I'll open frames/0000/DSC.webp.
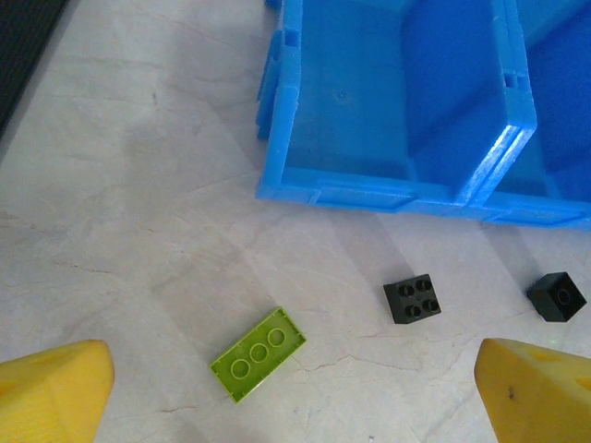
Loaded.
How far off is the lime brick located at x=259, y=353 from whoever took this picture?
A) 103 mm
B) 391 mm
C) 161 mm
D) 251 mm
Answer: D)
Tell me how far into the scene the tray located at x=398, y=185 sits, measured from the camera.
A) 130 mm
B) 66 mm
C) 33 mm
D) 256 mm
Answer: D)
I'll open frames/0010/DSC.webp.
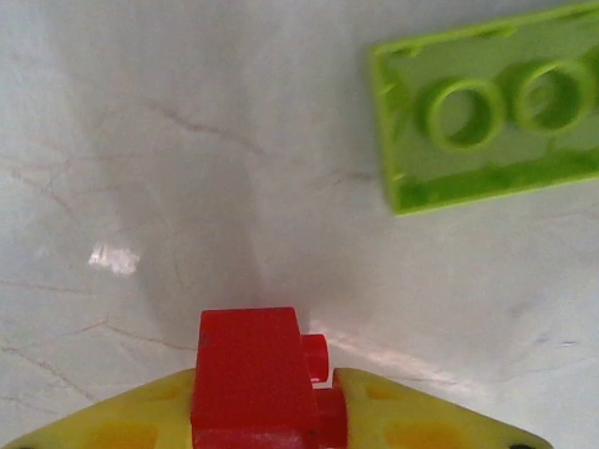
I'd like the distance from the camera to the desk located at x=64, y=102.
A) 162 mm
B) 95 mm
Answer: B)
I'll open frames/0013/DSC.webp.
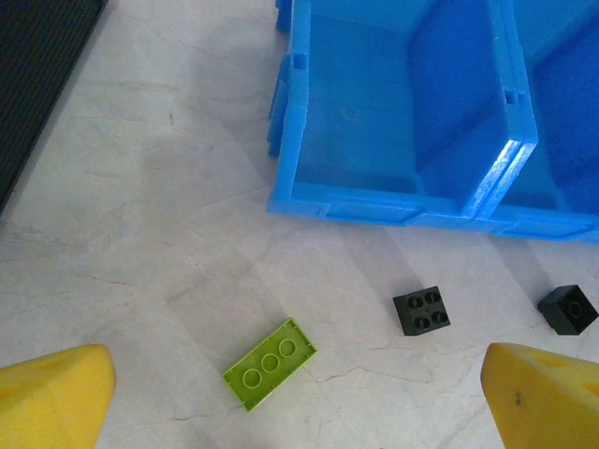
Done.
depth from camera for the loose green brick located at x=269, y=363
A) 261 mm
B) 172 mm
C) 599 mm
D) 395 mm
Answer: A)
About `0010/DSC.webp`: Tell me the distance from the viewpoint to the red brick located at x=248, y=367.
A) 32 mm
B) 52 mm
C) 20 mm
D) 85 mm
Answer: D)
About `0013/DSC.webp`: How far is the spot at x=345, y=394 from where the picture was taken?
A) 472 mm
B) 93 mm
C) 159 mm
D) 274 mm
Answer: D)
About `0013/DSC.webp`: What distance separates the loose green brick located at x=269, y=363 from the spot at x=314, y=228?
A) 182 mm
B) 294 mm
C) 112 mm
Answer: C)
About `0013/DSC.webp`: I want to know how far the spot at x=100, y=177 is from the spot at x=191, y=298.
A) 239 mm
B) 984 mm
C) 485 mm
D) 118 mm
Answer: D)
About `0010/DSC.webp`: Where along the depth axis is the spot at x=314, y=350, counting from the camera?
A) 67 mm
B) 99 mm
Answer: B)
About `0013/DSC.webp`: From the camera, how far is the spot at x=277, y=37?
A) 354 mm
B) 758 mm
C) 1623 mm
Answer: A)
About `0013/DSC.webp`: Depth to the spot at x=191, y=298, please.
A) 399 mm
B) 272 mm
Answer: B)
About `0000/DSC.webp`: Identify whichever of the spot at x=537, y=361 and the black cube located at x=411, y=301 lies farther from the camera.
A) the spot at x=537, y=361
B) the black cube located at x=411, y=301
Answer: B)
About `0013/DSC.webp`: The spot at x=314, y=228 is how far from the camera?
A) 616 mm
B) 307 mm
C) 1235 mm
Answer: B)
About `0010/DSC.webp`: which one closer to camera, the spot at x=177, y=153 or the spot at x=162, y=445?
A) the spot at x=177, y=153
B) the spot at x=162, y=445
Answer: B)
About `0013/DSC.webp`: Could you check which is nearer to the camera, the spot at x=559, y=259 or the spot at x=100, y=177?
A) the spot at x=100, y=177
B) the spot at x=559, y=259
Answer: A)
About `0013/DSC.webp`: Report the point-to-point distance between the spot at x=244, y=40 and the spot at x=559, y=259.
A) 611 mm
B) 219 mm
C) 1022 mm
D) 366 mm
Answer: D)
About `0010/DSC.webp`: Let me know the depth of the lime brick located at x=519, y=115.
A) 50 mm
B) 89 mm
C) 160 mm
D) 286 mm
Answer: B)
